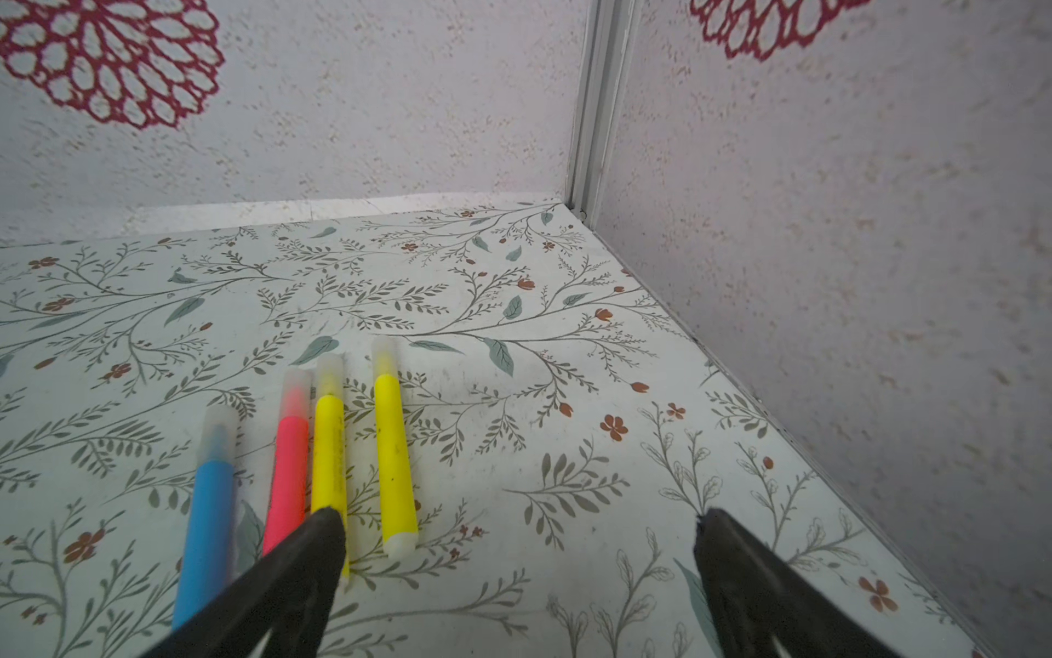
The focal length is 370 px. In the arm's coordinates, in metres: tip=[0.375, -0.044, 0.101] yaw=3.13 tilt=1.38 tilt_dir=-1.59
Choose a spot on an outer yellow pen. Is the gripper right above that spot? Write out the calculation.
Outer yellow pen: pixel (400, 528)
Where the gripper would land: (511, 638)
Error right in the image ~ -0.051 m
Error up in the image ~ 0.033 m
Image right, in the arm's axes = (cos(yaw), sin(yaw)) = (cos(3.13), sin(3.13)) = (-1.000, 0.012)
Image up, in the arm's axes = (-sin(yaw), cos(yaw)) = (-0.012, -1.000)
Move = error right * image right + error up * image up = -0.051 * (-1.000, 0.012) + 0.033 * (-0.012, -1.000) = (0.051, -0.034) m
Goal = tip + move = (0.375, -0.044) + (0.051, -0.034) = (0.426, -0.078) m
Distance to move = sqrt(0.051**2 + (-0.034)**2) = 0.061 m
Lined up (within 0.02 m)? 0.061 >= 0.02, so no
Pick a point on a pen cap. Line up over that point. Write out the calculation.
Pen cap: pixel (221, 417)
Where the gripper would land: (511, 638)
Error right in the image ~ -0.165 m
Error up in the image ~ 0.090 m
Image right, in the arm's axes = (cos(yaw), sin(yaw)) = (cos(3.13), sin(3.13)) = (-1.000, 0.012)
Image up, in the arm's axes = (-sin(yaw), cos(yaw)) = (-0.012, -1.000)
Move = error right * image right + error up * image up = -0.165 * (-1.000, 0.012) + 0.090 * (-0.012, -1.000) = (0.164, -0.092) m
Goal = tip + move = (0.375, -0.044) + (0.164, -0.092) = (0.539, -0.136) m
Distance to move = sqrt(0.164**2 + (-0.092)**2) = 0.188 m
Lined up before moving (within 0.02 m)? 0.188 >= 0.02, so no
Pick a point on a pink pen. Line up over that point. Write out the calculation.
Pink pen: pixel (293, 428)
Where the gripper would land: (511, 638)
Error right in the image ~ -0.120 m
Error up in the image ~ 0.082 m
Image right, in the arm's axes = (cos(yaw), sin(yaw)) = (cos(3.13), sin(3.13)) = (-1.000, 0.012)
Image up, in the arm's axes = (-sin(yaw), cos(yaw)) = (-0.012, -1.000)
Move = error right * image right + error up * image up = -0.120 * (-1.000, 0.012) + 0.082 * (-0.012, -1.000) = (0.119, -0.083) m
Goal = tip + move = (0.375, -0.044) + (0.119, -0.083) = (0.494, -0.127) m
Distance to move = sqrt(0.119**2 + (-0.083)**2) = 0.145 m
Lined up before moving (within 0.02 m)? 0.145 >= 0.02, so no
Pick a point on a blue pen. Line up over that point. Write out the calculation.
Blue pen: pixel (206, 554)
Where the gripper would land: (511, 638)
Error right in the image ~ -0.130 m
Error up in the image ~ 0.023 m
Image right, in the arm's axes = (cos(yaw), sin(yaw)) = (cos(3.13), sin(3.13)) = (-1.000, 0.012)
Image up, in the arm's axes = (-sin(yaw), cos(yaw)) = (-0.012, -1.000)
Move = error right * image right + error up * image up = -0.130 * (-1.000, 0.012) + 0.023 * (-0.012, -1.000) = (0.130, -0.025) m
Goal = tip + move = (0.375, -0.044) + (0.130, -0.025) = (0.505, -0.069) m
Distance to move = sqrt(0.130**2 + (-0.025)**2) = 0.132 m
Lined up before moving (within 0.02 m)? 0.132 >= 0.02, so no
